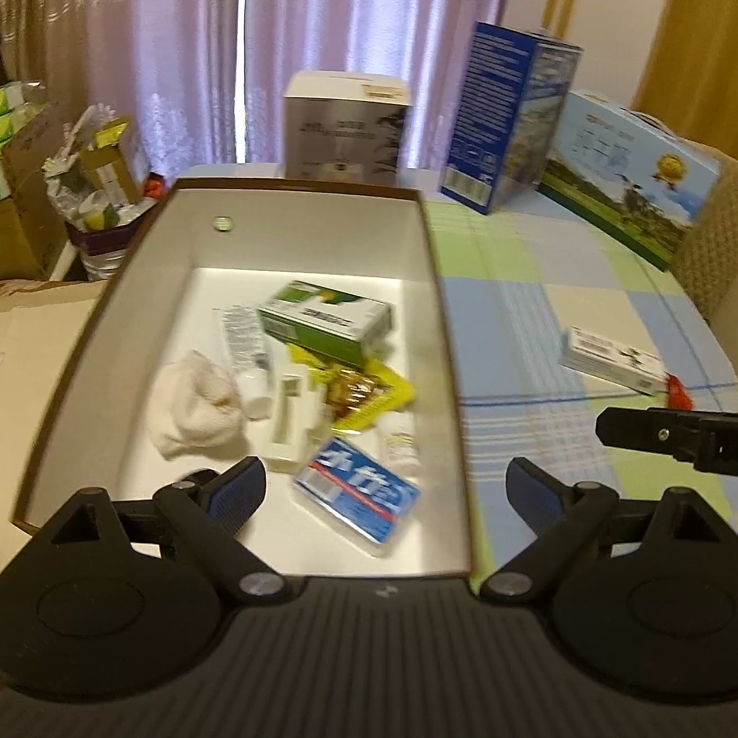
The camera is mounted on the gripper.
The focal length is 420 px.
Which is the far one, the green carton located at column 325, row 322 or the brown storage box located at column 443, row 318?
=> green carton
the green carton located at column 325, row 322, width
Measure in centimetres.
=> 6.3
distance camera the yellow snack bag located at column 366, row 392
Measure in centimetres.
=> 35.1
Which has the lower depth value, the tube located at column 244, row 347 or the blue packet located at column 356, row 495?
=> blue packet
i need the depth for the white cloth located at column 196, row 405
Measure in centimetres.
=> 28.1
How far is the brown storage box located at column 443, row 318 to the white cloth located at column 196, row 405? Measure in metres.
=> 0.185
